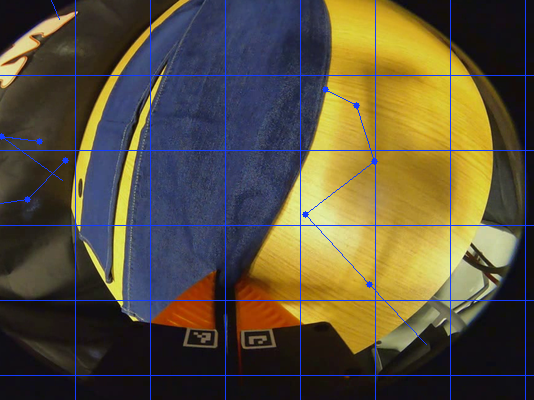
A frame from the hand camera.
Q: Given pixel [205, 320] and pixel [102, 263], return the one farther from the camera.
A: pixel [102, 263]
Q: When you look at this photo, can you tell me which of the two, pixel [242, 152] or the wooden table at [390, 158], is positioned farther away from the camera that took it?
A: pixel [242, 152]
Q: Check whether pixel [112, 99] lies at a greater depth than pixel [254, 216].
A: yes
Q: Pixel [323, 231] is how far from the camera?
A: approximately 11.2 centimeters
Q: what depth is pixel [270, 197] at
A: approximately 12.5 centimeters
